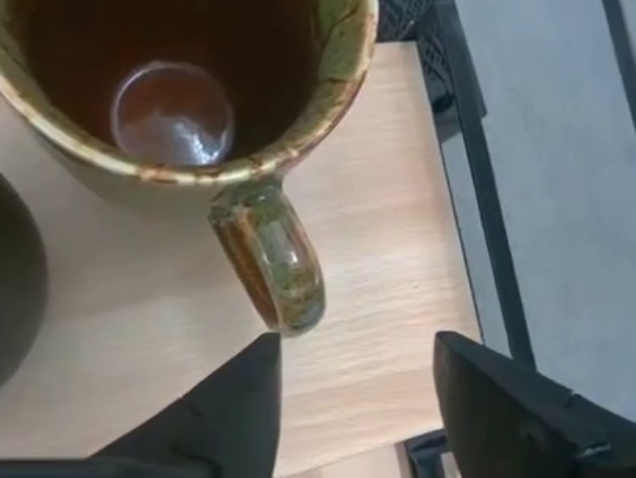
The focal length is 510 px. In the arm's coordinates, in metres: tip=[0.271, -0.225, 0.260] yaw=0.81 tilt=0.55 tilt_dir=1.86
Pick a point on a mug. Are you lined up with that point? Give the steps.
Mug: at (184, 79)
Where the gripper would land: (308, 341)
Error right in the picture: about -0.033 m
Error up in the picture: about 0.115 m
Picture right, in the arm's axes = (cos(yaw), sin(yaw)) = (cos(0.81), sin(0.81)) = (0.689, 0.724)
Picture up, in the arm's axes = (-sin(yaw), cos(yaw)) = (-0.724, 0.689)
Move = error right * picture right + error up * picture up = -0.033 * (0.689, 0.724) + 0.115 * (-0.724, 0.689) = (-0.106, 0.055) m
Target = tip + move = (0.271, -0.225) + (-0.106, 0.055) = (0.165, -0.170) m
Length of the move = sqrt((-0.106)^2 + 0.055^2) = 0.119 m
Lined up (within 0.02 m)? 0.119 >= 0.02, so no
